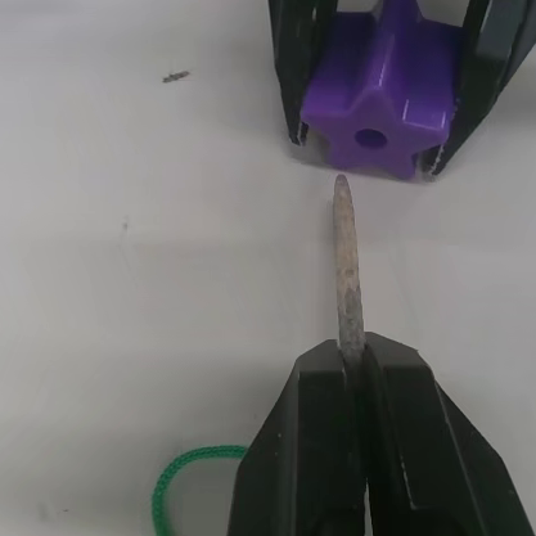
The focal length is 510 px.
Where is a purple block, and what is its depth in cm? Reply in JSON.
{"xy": [378, 99], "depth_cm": 9.7}
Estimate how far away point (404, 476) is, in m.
0.06
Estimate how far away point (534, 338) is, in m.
0.10
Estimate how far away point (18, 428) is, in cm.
10.6
